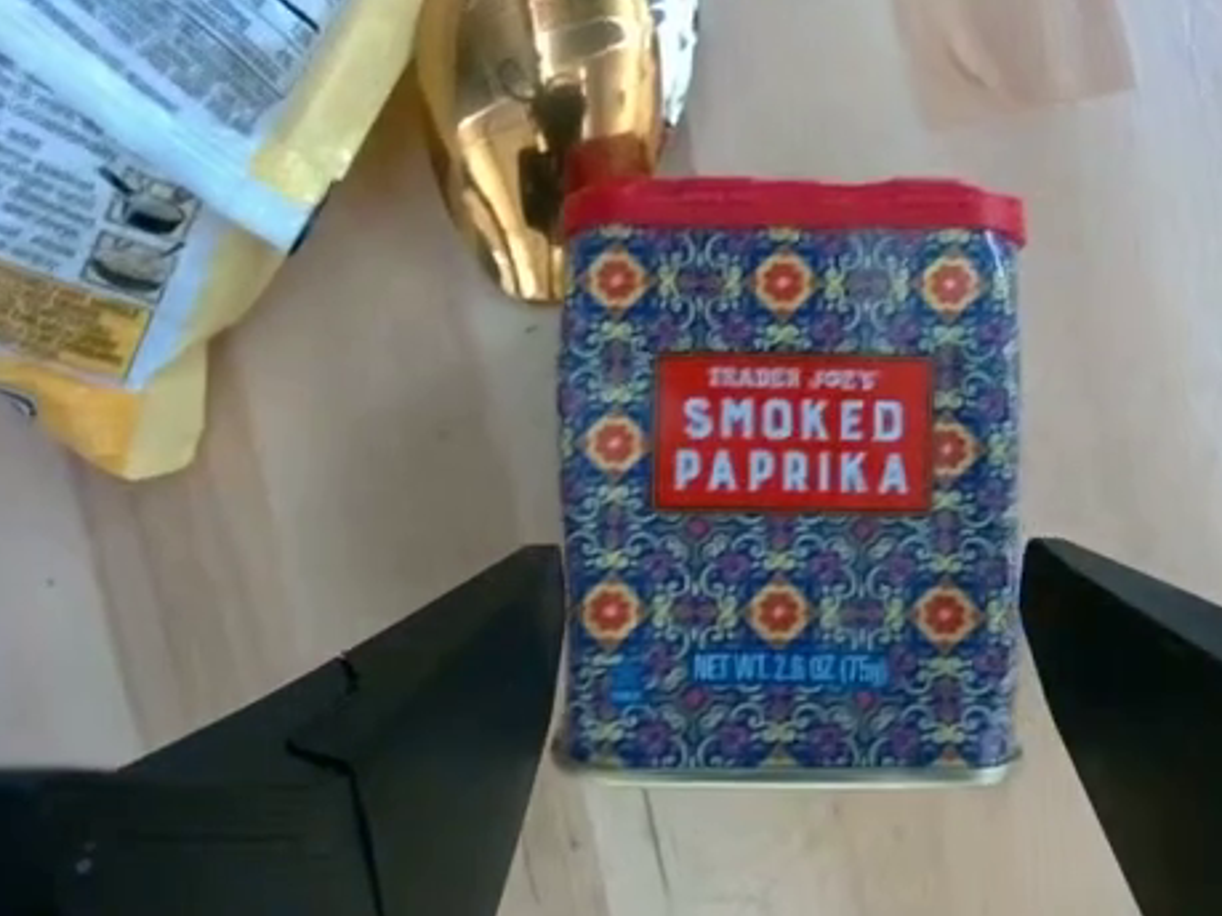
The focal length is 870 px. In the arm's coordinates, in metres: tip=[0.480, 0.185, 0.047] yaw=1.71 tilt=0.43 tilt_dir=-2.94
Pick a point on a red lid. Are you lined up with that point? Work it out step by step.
Red lid: pixel (661, 203)
Spot straight below the gripper: (815, 588)
Gap right in the image ≈ -0.019 m
Gap up in the image ≈ 0.049 m
Image right, in the arm's axes = (cos(yaw), sin(yaw)) = (cos(1.71), sin(1.71)) = (-0.139, 0.990)
Image up, in the arm's axes = (-sin(yaw), cos(yaw)) = (-0.990, -0.139)
Move = gap right × image right + gap up × image up = -0.019 × (-0.139, 0.990) + 0.049 × (-0.990, -0.139) = (-0.046, -0.026) m
Goal = tip + move = (0.480, 0.185) + (-0.046, -0.026) = (0.434, 0.159) m
Distance to move = √((-0.046)² + (-0.026)²) = 0.053 m
Lined up (within 0.02 m)? 0.053 ≥ 0.02, so no
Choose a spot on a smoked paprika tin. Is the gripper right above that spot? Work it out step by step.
Smoked paprika tin: pixel (792, 355)
Spot straight below the gripper: (815, 588)
Gap right in the image ≈ -0.003 m
Gap up in the image ≈ 0.030 m
Image right, in the arm's axes = (cos(yaw), sin(yaw)) = (cos(1.71), sin(1.71)) = (-0.139, 0.990)
Image up, in the arm's axes = (-sin(yaw), cos(yaw)) = (-0.990, -0.139)
Move = gap right × image right + gap up × image up = -0.003 × (-0.139, 0.990) + 0.030 × (-0.990, -0.139) = (-0.029, -0.007) m
Goal = tip + move = (0.480, 0.185) + (-0.029, -0.007) = (0.451, 0.178) m
Distance to move = √((-0.029)² + (-0.007)²) = 0.030 m
Lined up (within 0.02 m)? 0.030 ≥ 0.02, so no
